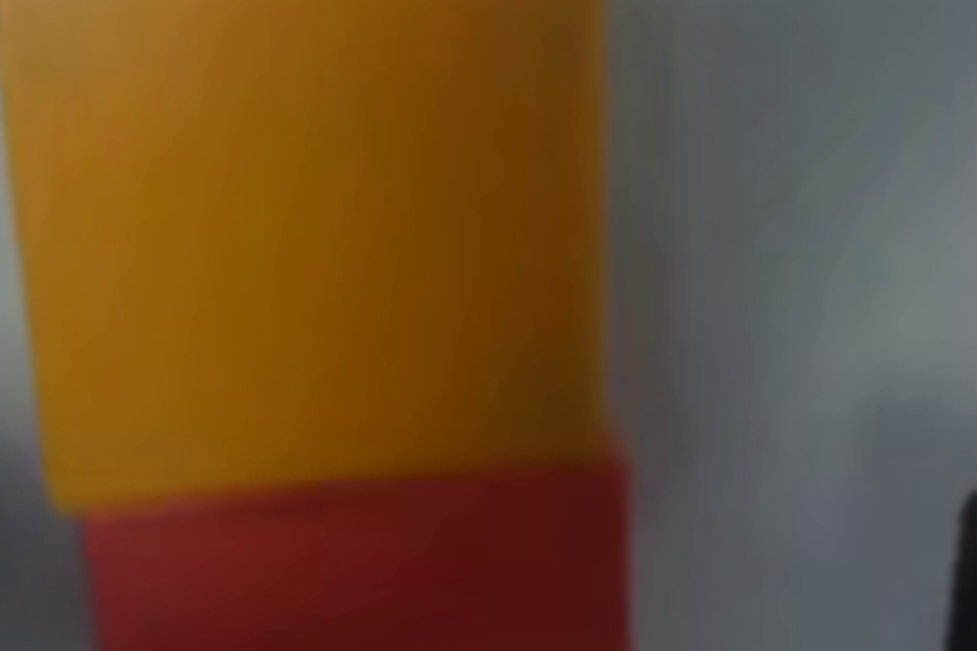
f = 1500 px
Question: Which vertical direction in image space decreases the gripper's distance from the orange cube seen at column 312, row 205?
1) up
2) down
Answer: 1

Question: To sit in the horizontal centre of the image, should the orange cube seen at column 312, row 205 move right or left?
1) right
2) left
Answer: 1

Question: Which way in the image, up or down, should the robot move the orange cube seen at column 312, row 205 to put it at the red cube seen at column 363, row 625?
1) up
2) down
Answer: 2

